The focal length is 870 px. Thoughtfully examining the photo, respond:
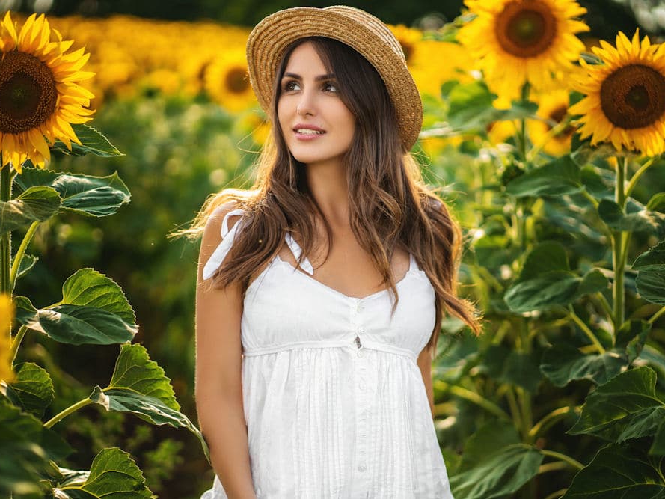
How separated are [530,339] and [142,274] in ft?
8.09

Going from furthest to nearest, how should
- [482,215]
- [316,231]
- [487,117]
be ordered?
[482,215] → [487,117] → [316,231]

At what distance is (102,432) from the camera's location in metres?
3.58

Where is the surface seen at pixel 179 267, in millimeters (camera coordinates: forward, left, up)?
(4588, 800, -94)

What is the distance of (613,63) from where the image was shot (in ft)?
7.51

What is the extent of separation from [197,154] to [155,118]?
0.63 metres

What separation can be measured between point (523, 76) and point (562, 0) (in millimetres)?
251

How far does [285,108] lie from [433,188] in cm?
70

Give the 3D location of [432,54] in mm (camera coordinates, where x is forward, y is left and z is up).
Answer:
(4594, -528, 1024)

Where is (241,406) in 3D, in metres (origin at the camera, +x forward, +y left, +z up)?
(2.11, 0.22, -0.38)

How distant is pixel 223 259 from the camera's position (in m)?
2.12

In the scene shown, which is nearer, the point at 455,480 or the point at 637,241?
the point at 455,480

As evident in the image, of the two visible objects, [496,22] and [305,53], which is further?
[496,22]

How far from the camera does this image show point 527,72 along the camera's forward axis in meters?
2.70

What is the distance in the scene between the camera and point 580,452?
10.1 ft

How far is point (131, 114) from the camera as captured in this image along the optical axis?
18.5 feet

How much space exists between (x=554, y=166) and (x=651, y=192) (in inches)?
70.6

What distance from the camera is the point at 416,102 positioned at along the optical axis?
2440 millimetres

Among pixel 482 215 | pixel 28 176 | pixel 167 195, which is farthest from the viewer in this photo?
pixel 167 195

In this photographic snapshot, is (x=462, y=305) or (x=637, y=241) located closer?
(x=462, y=305)

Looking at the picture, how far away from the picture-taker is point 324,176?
2.36 m

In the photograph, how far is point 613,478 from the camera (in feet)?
6.41

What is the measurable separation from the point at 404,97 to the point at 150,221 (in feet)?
9.00
